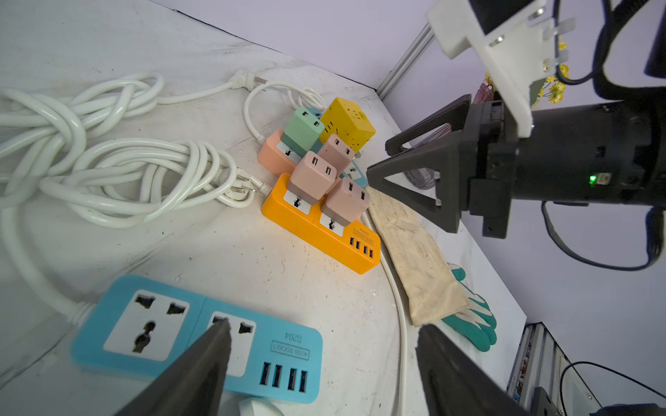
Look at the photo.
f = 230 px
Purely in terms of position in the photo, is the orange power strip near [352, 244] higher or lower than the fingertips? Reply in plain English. In the photo, the orange power strip near [352, 244] appears higher than the fingertips.
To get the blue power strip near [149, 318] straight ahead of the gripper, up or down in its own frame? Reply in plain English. Go down.
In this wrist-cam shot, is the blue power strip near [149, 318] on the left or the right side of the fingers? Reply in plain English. Left!
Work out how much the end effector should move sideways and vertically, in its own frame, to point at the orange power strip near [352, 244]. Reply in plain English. Go 1.2 inches right and 3.3 inches down.
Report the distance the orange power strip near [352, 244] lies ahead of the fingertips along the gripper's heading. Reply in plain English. 6.9 inches along the approach axis.
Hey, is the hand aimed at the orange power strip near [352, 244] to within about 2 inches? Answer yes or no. no
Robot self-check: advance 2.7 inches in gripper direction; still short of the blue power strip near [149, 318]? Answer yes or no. no
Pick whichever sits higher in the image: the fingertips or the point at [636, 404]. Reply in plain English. In the image, the fingertips appear higher than the point at [636, 404].
